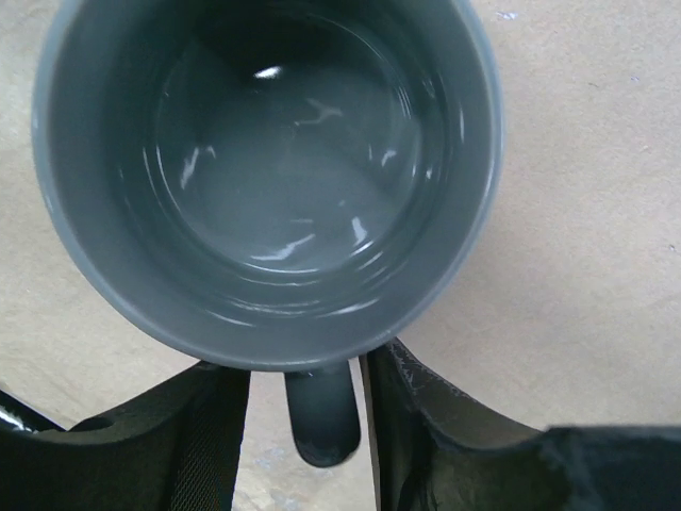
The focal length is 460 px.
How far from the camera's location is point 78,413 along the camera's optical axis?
0.623ft

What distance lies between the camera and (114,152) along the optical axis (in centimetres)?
11.2

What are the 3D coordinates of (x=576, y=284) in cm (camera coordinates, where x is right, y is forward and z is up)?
(9.8, 19.0, -1.2)

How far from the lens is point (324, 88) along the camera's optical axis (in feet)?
0.50

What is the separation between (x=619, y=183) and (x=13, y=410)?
263 mm

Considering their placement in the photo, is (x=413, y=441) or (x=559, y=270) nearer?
(x=413, y=441)

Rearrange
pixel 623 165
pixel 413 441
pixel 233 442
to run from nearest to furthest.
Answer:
pixel 413 441, pixel 233 442, pixel 623 165

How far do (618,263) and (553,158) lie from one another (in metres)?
0.05

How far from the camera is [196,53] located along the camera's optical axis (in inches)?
5.54

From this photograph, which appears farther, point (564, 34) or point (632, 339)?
point (632, 339)

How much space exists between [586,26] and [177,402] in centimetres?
18.2

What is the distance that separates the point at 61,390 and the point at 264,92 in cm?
14.6

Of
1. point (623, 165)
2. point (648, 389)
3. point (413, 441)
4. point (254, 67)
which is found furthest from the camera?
point (648, 389)

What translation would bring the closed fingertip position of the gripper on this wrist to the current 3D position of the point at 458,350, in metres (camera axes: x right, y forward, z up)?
(0.058, 0.046, -0.014)

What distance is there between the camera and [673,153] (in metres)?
0.18

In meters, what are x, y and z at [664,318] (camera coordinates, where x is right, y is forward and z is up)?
(0.140, 0.196, -0.028)

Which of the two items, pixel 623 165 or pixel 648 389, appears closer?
pixel 623 165

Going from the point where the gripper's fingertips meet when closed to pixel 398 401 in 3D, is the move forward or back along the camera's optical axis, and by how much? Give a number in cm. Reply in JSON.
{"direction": "back", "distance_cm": 6.1}

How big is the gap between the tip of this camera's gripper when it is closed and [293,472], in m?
0.09

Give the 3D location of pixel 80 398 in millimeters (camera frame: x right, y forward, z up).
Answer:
(-109, 188, -60)

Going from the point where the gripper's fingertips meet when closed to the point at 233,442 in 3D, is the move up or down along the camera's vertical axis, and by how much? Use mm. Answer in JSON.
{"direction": "down", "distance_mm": 20}

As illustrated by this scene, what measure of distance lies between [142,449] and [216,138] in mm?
112

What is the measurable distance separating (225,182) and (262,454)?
0.400 feet

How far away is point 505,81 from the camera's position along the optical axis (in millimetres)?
169

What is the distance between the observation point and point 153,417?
7.7 centimetres

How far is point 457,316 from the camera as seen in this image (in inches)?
7.47

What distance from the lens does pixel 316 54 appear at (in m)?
0.15
